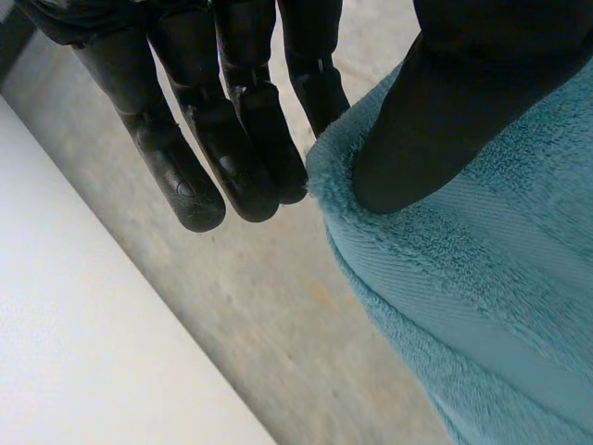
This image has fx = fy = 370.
The distance of the surface at (73, 299) from the surface at (310, 324) is about 389mm.
The distance of the surface at (15, 197) from the surface at (80, 184) is about 134mm.
The distance of the surface at (9, 217) from the surface at (90, 180) is about 181mm.
Comparing how far the surface at (73, 299) and the surface at (80, 184) are from the camera, the nearer is the surface at (73, 299).
From the lens, the surface at (15, 197) is about 685mm away.
